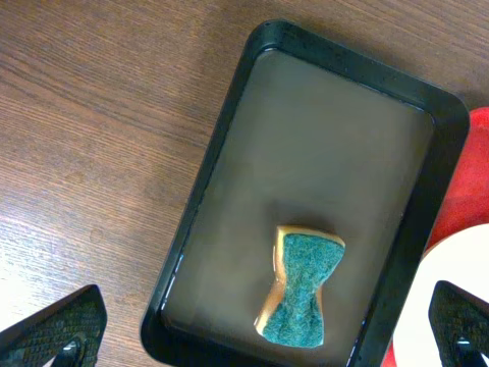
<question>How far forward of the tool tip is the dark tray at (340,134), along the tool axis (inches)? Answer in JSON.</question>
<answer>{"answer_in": 8.3}</answer>
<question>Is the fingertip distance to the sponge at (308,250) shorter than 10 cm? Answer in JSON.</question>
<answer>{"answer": false}</answer>
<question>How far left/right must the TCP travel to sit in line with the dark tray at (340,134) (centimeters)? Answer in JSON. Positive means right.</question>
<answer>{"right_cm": 6.2}</answer>
